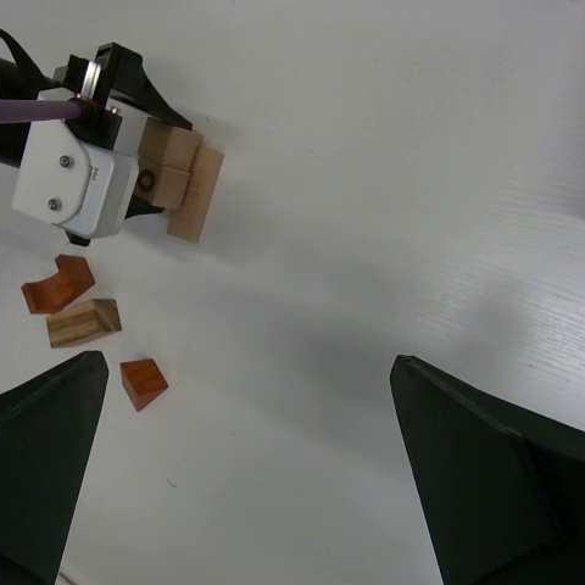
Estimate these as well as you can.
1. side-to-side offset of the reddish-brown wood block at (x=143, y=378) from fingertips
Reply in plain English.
8.5 cm left, approximately.
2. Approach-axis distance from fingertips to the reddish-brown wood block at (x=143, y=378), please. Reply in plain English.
Something like 12.4 cm.
